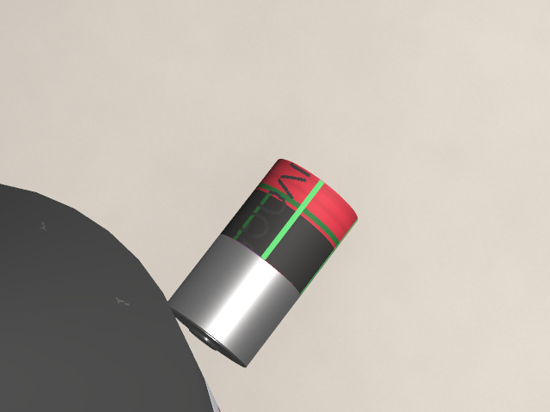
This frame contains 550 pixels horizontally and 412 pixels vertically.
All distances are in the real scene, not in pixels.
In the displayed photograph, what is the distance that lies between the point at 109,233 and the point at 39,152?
0.251 meters

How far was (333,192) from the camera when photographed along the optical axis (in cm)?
48.5

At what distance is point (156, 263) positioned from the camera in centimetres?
51.3

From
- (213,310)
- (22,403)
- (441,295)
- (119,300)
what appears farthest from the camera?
(441,295)

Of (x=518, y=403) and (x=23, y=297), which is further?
(x=518, y=403)

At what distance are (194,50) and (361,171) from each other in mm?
72

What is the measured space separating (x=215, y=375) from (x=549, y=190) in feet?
0.424

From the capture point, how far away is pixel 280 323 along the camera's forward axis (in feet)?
1.667

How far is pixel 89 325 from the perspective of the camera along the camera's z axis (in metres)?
0.249

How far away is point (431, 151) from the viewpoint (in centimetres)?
52.1

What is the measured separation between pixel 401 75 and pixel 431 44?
0.016 meters

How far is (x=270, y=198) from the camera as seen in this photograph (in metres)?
0.486

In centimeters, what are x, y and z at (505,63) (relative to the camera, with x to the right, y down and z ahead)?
(8.0, -4.9, 52.8)

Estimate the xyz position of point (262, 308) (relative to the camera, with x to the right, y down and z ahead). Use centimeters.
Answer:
(-0.4, 3.2, 48.0)

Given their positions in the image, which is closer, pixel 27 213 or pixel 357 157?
pixel 27 213

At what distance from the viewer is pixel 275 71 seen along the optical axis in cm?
52.8

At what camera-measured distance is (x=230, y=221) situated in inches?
19.42
